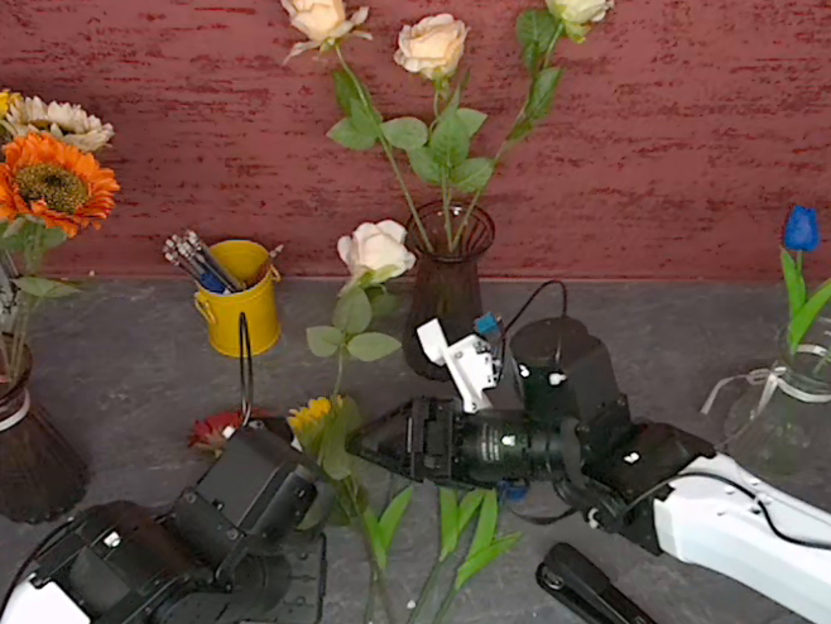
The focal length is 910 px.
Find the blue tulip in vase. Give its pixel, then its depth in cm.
(801, 224), 88.3 cm
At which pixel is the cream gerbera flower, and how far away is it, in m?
(30, 114), 0.798 m
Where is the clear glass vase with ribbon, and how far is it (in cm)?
(787, 392), 95.4 cm
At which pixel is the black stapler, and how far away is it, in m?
(565, 572), 0.919 m
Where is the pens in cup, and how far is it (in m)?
(186, 249), 1.024 m
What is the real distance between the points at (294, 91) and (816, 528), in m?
0.74
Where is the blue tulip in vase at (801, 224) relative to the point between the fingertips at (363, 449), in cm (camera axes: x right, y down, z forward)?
41.9, -20.8, 10.0
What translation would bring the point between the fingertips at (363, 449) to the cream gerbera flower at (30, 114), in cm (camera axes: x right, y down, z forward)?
-29.1, -29.1, 1.6
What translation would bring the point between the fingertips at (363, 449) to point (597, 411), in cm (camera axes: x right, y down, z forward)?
17.2, -3.9, -13.5
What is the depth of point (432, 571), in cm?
96.9
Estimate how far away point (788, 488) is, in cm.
104.2
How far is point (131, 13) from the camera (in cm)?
97.0
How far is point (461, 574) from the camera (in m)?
0.96
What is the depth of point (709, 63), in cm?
101.6
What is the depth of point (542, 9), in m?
0.93
